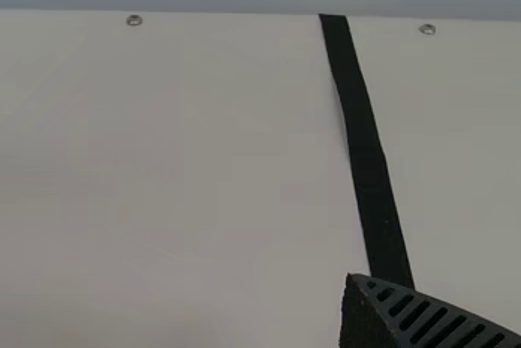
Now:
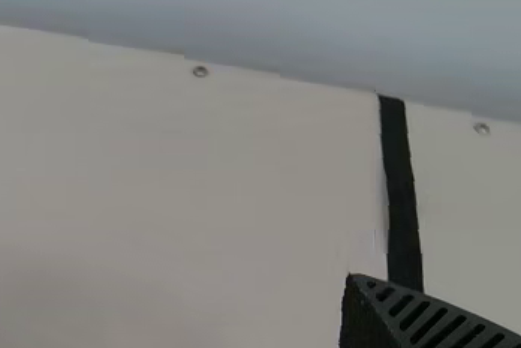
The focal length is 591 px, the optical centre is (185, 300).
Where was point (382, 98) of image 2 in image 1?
[323, 17]
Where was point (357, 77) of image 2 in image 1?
[295, 2]
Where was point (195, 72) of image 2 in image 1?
[129, 22]
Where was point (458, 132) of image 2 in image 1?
[406, 38]
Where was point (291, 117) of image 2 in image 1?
[232, 50]
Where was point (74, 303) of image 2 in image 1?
[34, 262]
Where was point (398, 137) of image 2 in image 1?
[345, 51]
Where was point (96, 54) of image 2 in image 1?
[25, 22]
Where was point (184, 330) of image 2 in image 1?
[152, 270]
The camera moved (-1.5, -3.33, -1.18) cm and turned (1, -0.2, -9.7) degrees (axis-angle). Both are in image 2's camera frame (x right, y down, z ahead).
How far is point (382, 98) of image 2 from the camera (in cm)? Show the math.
Match in image 1: (323, 17)
Lens distortion: small
Corrected for the turn = (323, 17) rotated by (-1, 0.2, 9.7) degrees = (369, 56)
Disparity in y = 56 - 98 = -42 px
Pixels from centre = 56 - 300 = -244 px
Depth = (focal length * move down - pixels from centre * move ahead) / disparity = (591 * (-3.33) - (-244) * (-1.18)) / (-42) = (-1968.03 - 287.92) / (-42) = -2255.95 / (-42) = 53.7 cm
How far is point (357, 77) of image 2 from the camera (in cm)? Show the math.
Match in image 1: (295, 2)
Lens distortion: small
Corrected for the turn = (295, 2) rotated by (-1, 0.2, 9.7) degrees = (344, 37)
Disparity in y = 37 - 77 = -40 px
Pixels from centre = 37 - 300 = -263 px
Depth = (focal length * move down - pixels from centre * move ahead) / disparity = (591 * (-3.33) - (-263) * (-1.18)) / (-40) = (-1968.03 - 310.34) / (-40) = -2278.37 / (-40) = 57.0 cm
